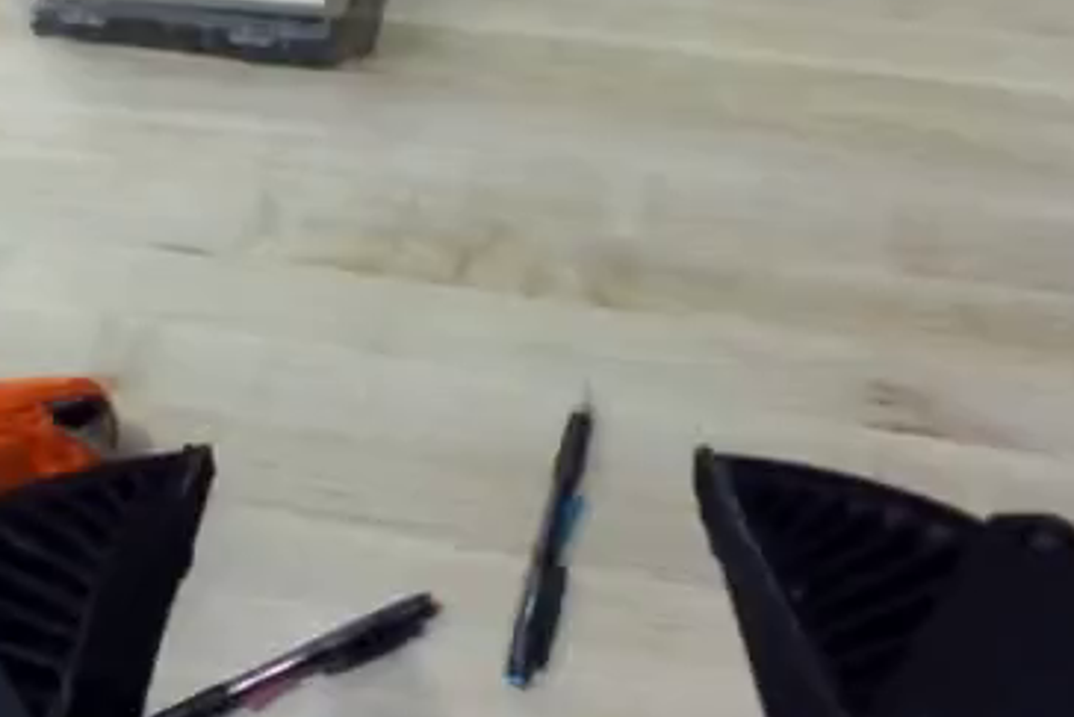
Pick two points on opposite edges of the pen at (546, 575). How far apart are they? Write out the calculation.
Physical span ≈ 13.4 cm
Endpoints: (521, 684), (587, 402)
Span in pixels = √((587 − 521)² + (684 − 402)²) = 290 px
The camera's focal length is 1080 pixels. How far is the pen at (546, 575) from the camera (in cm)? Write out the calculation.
Depth = focal length × physical span ÷ span in pixels = 1080 × 13.4 ÷ 290 = 49.9 cm
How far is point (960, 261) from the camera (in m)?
0.548
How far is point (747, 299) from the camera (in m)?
0.543
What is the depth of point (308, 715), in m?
0.455
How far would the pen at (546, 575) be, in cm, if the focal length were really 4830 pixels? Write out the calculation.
Depth = focal length × physical span ÷ span in pixels = 4830 × 13.4 ÷ 290 = 223.2 cm
